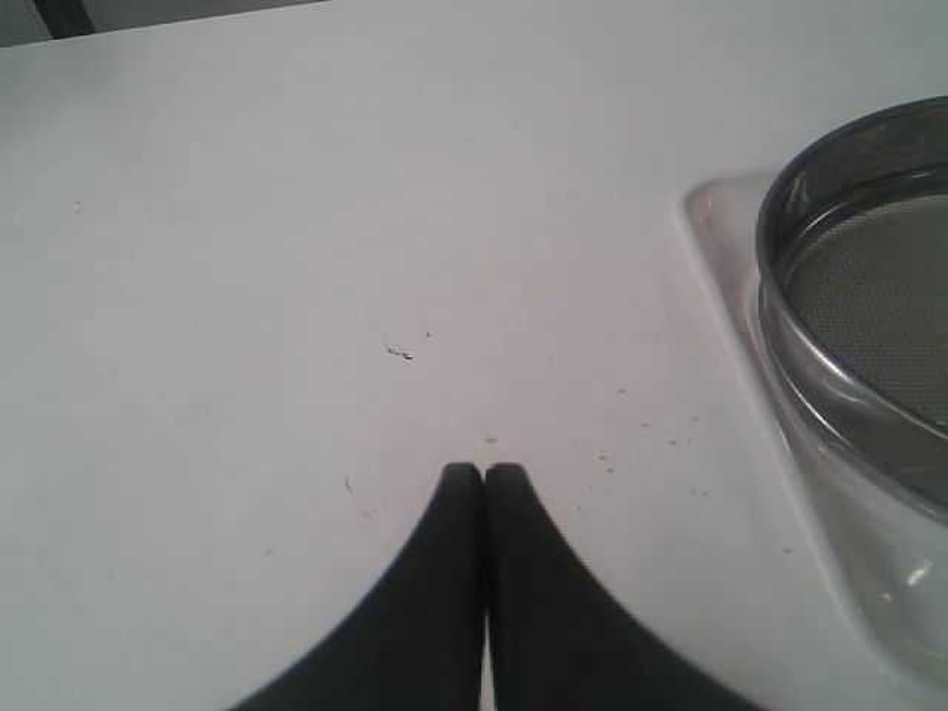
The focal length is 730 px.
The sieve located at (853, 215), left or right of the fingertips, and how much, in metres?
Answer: Right 0.172 m.
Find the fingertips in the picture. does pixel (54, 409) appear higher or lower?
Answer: Higher.
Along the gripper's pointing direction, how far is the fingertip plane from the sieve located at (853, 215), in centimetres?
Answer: 23.0 cm.
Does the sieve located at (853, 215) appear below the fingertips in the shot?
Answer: No.
